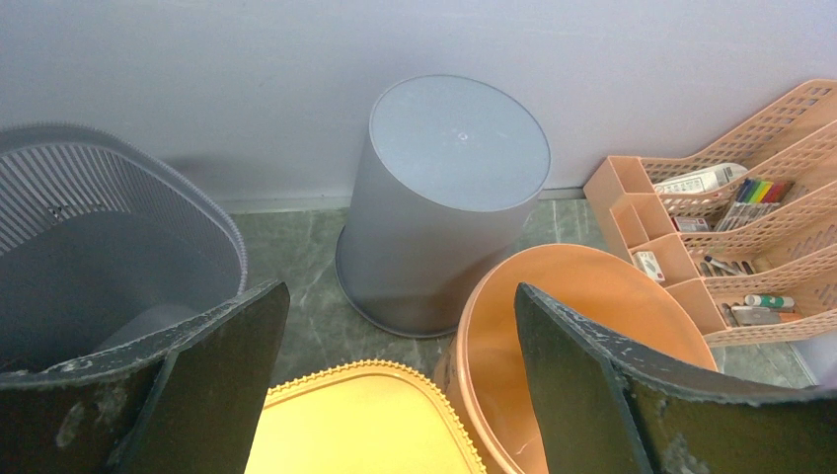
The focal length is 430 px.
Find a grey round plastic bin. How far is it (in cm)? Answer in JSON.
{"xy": [454, 160], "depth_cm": 42.0}
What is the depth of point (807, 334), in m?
0.69
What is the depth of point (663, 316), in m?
0.41
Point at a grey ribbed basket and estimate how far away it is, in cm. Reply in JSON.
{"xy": [123, 256], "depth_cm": 45.1}
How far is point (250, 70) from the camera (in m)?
0.49
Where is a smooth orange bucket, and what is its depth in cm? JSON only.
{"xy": [594, 281], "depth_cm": 44.6}
